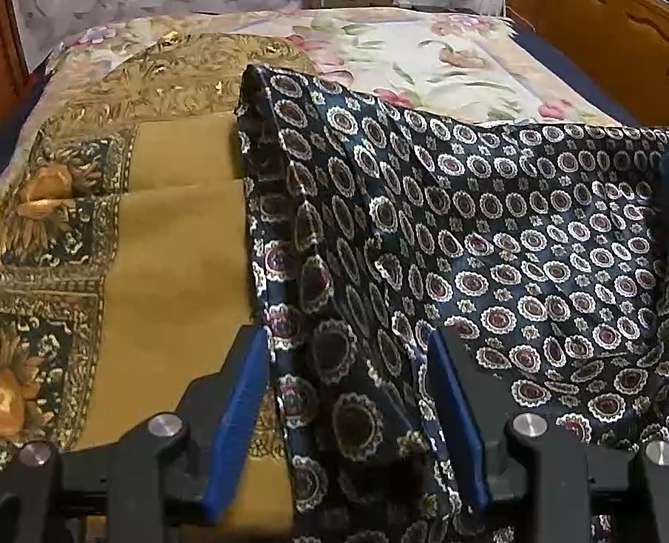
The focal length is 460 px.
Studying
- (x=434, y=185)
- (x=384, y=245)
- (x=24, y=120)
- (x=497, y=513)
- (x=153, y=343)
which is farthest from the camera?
(x=24, y=120)

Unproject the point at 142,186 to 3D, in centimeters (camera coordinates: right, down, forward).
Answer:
(-8.2, -3.4, 17.8)

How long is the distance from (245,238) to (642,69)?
172.8cm

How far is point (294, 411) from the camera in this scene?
123 millimetres

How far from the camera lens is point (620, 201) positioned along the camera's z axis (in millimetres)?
268

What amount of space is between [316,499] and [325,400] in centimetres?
2.8

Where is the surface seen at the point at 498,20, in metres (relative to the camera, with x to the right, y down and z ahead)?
(0.556, -0.839, 1.294)

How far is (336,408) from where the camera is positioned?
119mm

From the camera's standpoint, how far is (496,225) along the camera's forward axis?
9.27 inches

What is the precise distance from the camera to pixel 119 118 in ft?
0.675

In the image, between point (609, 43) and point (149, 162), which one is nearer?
point (149, 162)

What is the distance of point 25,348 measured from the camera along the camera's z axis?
14.0cm

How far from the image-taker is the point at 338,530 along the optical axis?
11.3cm

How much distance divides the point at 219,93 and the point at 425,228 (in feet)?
0.418

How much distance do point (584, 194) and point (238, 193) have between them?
220 mm

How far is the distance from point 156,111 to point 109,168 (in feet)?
0.151

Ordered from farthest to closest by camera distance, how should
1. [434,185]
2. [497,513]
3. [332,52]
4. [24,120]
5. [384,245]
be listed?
[332,52]
[24,120]
[434,185]
[384,245]
[497,513]

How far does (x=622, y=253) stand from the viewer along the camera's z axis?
0.775 feet

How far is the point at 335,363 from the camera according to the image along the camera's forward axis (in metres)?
0.124

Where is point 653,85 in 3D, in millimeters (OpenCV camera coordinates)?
(1136, -631, 1223)

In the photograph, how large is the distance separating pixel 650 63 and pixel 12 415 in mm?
1811

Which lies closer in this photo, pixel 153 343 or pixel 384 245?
pixel 153 343
